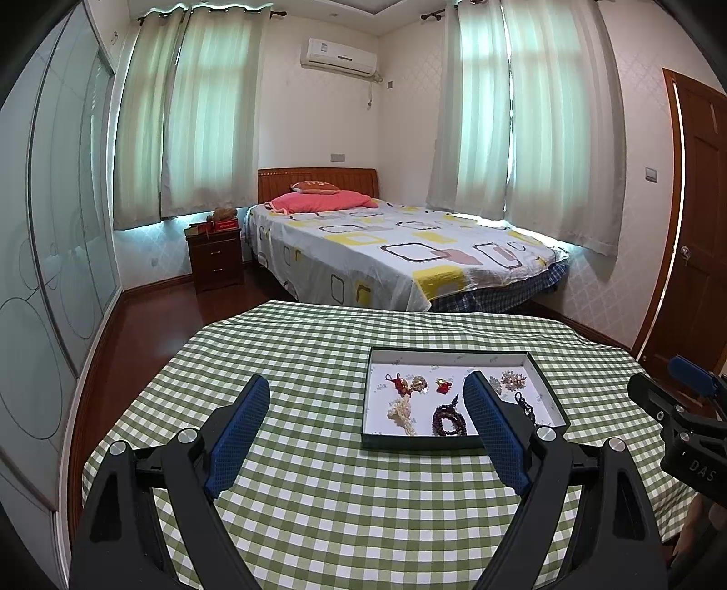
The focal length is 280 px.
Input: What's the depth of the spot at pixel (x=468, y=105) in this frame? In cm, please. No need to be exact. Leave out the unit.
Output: 171
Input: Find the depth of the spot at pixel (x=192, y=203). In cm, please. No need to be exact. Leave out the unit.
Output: 194
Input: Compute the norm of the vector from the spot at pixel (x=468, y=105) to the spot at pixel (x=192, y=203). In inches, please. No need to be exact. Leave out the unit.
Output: 96
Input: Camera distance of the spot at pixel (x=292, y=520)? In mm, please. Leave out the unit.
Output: 244
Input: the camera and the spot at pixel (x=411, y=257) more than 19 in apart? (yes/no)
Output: yes
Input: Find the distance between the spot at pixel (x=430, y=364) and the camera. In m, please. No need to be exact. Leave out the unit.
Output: 0.53
